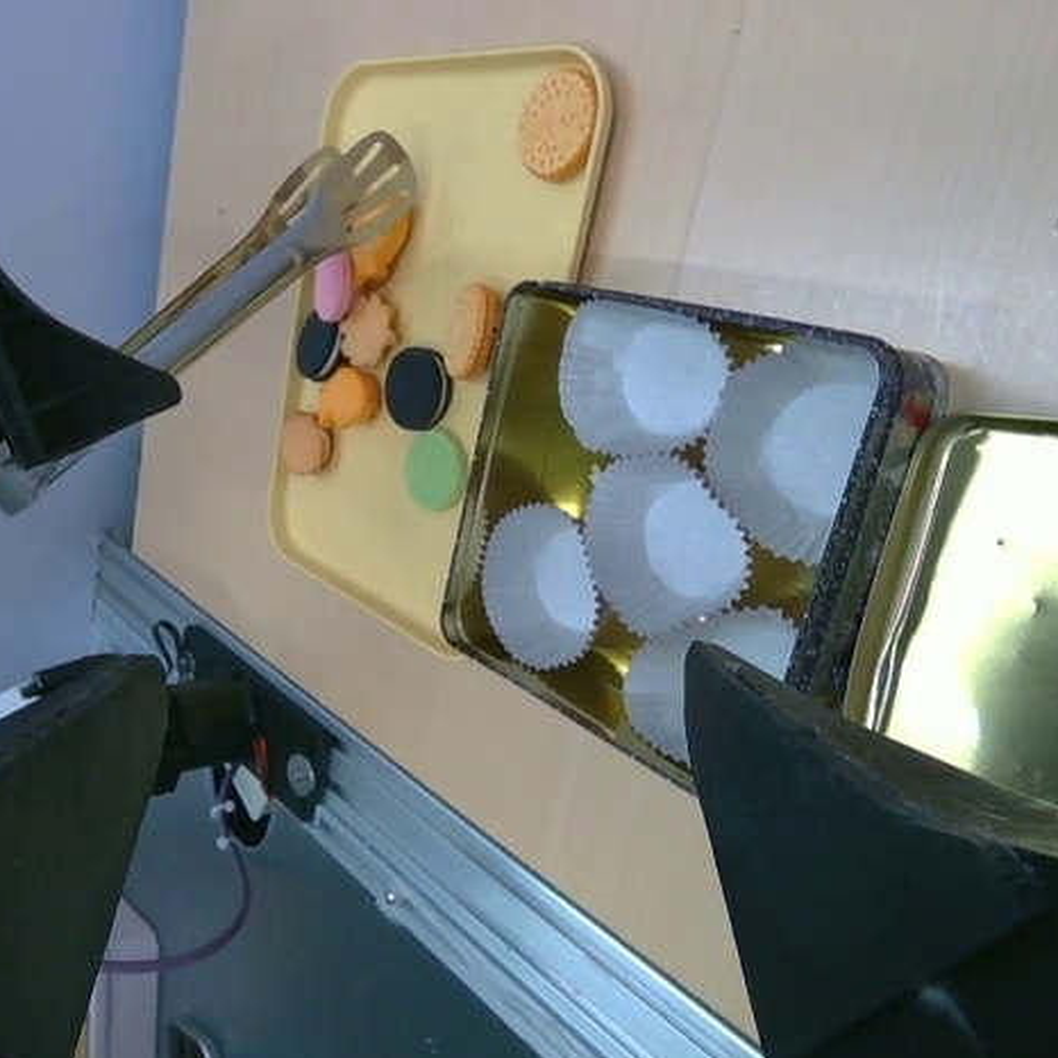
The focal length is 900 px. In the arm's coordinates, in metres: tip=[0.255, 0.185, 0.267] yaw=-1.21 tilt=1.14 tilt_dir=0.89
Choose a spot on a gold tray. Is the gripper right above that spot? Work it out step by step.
Gold tray: pixel (1018, 641)
Going straight down, the gripper lands at: (953, 613)
Error right in the picture ≈ 0.019 m
Error up in the picture ≈ -0.009 m
Picture right, in the arm's axes = (cos(yaw), sin(yaw)) = (cos(-1.21), sin(-1.21)) = (0.353, -0.936)
Picture up, in the arm's axes = (-sin(yaw), cos(yaw)) = (0.936, 0.353)
Move = error right × picture right + error up × picture up = 0.019 × (0.353, -0.936) + (-0.009) × (0.936, 0.353) = (-0.002, -0.021) m
Goal = tip + move = (0.255, 0.185) + (-0.002, -0.021) = (0.253, 0.164) m
Length of the move = √((-0.002)² + (-0.021)²) = 0.021 m
Lined up (within 0.02 m)? 0.021 ≥ 0.02, so no
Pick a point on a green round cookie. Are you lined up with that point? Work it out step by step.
Green round cookie: pixel (437, 466)
Going straight down, the gripper lands at: (953, 613)
Error right in the picture ≈ -0.254 m
Error up in the picture ≈ 0.074 m
Picture right, in the arm's axes = (cos(yaw), sin(yaw)) = (cos(-1.21), sin(-1.21)) = (0.353, -0.936)
Picture up, in the arm's axes = (-sin(yaw), cos(yaw)) = (0.936, 0.353)
Move = error right × picture right + error up × picture up = -0.254 × (0.353, -0.936) + 0.074 × (0.936, 0.353) = (-0.020, 0.264) m
Goal = tip + move = (0.255, 0.185) + (-0.020, 0.264) = (0.235, 0.449) m
Length of the move = √((-0.020)² + 0.264²) = 0.265 m
Lined up (within 0.02 m)? 0.265 ≥ 0.02, so no
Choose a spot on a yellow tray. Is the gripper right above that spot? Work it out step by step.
Yellow tray: pixel (491, 225)
Going straight down, the gripper lands at: (953, 613)
Error right in the picture ≈ -0.207 m
Error up in the picture ≈ 0.194 m
Picture right, in the arm's axes = (cos(yaw), sin(yaw)) = (cos(-1.21), sin(-1.21)) = (0.353, -0.936)
Picture up, in the arm's axes = (-sin(yaw), cos(yaw)) = (0.936, 0.353)
Move = error right × picture right + error up × picture up = -0.207 × (0.353, -0.936) + 0.194 × (0.936, 0.353) = (0.109, 0.262) m
Goal = tip + move = (0.255, 0.185) + (0.109, 0.262) = (0.364, 0.447) m
Length of the move = √(0.109² + 0.262²) = 0.284 m
Lined up (within 0.02 m)? 0.284 ≥ 0.02, so no
